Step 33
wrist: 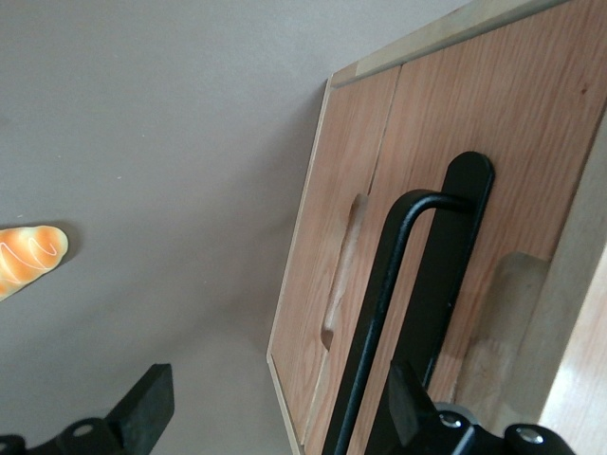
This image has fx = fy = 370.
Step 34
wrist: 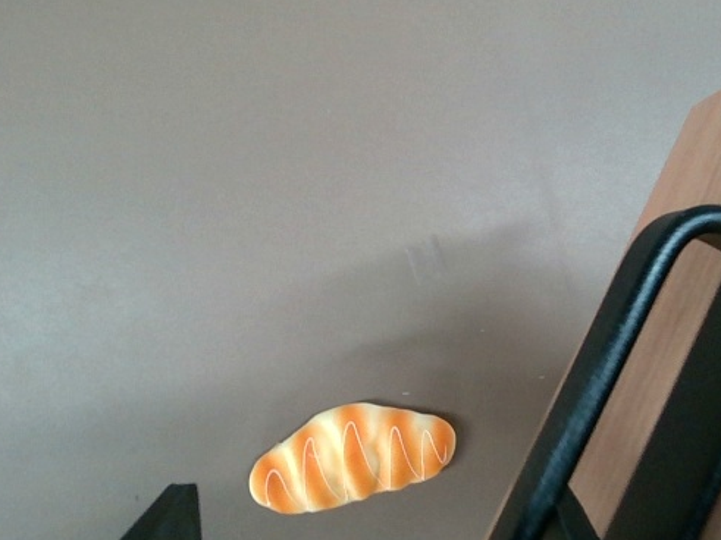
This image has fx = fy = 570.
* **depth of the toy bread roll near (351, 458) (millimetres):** 364
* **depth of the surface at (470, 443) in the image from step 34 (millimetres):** 388
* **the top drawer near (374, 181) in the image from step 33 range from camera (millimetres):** 251
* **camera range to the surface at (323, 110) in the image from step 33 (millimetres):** 382
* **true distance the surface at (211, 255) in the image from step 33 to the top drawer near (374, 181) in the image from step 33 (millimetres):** 221
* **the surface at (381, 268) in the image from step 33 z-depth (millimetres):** 162
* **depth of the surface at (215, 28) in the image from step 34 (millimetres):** 403
